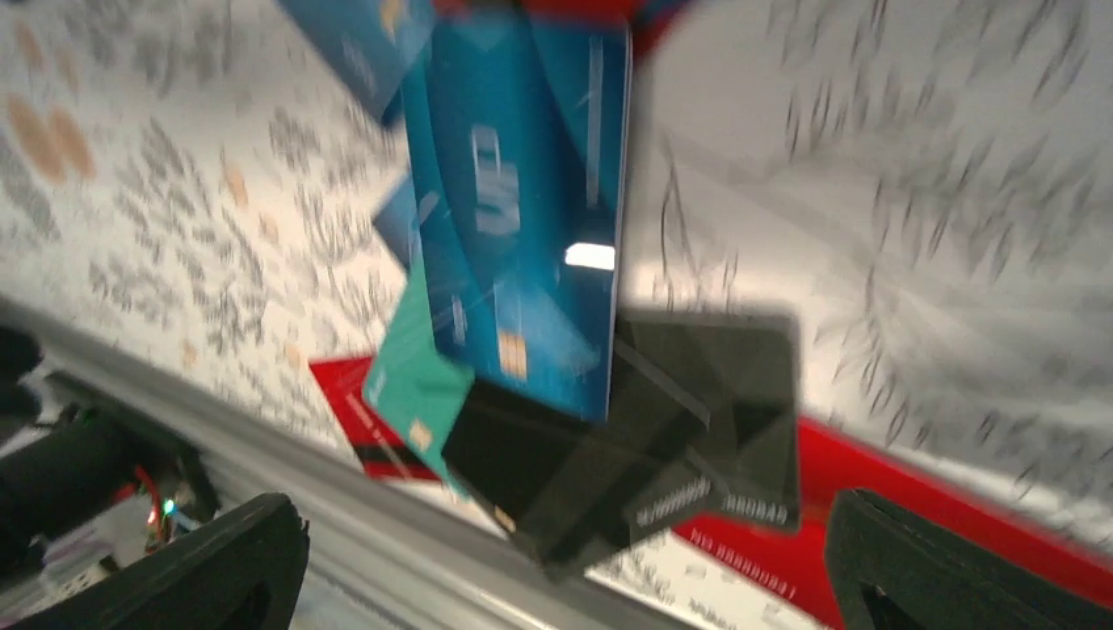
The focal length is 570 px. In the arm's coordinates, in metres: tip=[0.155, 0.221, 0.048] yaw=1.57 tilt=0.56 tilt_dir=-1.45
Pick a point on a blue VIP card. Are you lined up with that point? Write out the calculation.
Blue VIP card: at (516, 85)
Where the gripper would land: (670, 393)
Gap right in the picture ≈ -0.034 m
Gap up in the picture ≈ 0.063 m
Picture right, in the arm's axes = (cos(yaw), sin(yaw)) = (cos(1.57), sin(1.57)) = (0.001, 1.000)
Picture up, in the arm's axes = (-sin(yaw), cos(yaw)) = (-1.000, 0.001)
Move = gap right · picture right + gap up · picture up = -0.034 · (0.001, 1.000) + 0.063 · (-1.000, 0.001) = (-0.063, -0.034) m
New position = tip + move = (0.155, 0.221) + (-0.063, -0.034) = (0.092, 0.187) m
Length of the move = √((-0.063)² + (-0.034)²) = 0.072 m
Lined up (within 0.02 m)? 0.072 ≥ 0.02, so no
